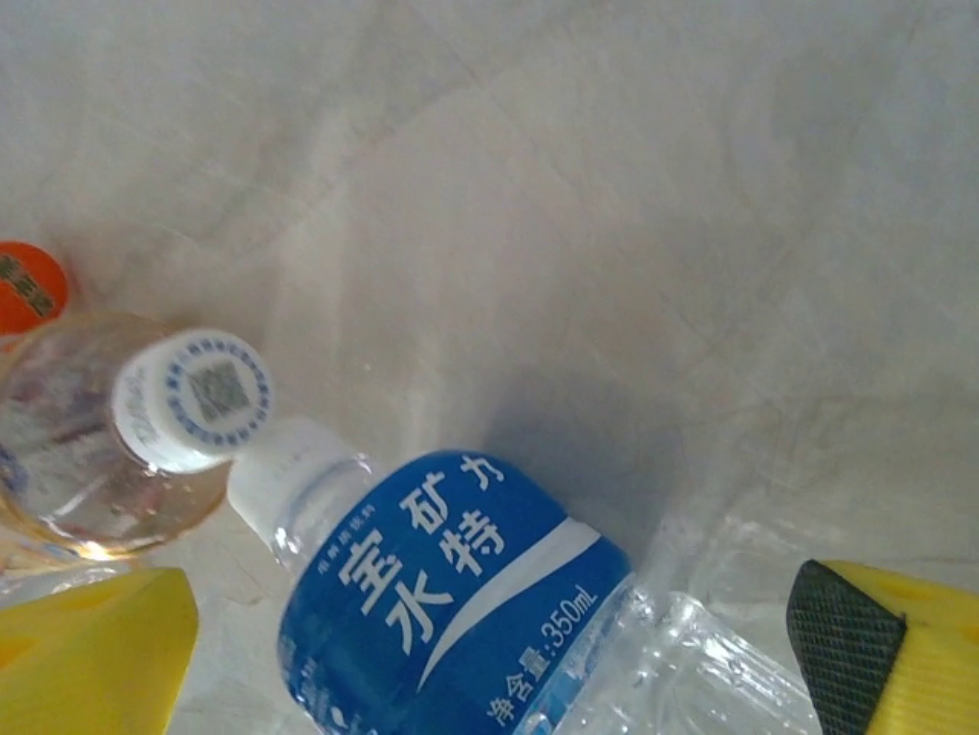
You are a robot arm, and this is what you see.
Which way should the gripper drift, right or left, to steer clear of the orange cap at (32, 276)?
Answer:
right
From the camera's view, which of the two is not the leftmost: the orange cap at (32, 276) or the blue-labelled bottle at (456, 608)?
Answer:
the blue-labelled bottle
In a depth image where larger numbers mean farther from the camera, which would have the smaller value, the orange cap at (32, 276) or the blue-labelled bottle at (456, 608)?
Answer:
the blue-labelled bottle
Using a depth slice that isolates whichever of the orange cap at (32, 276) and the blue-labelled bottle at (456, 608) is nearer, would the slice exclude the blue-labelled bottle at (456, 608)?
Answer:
no
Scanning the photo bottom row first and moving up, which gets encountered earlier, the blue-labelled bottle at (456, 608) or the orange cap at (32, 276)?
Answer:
the blue-labelled bottle
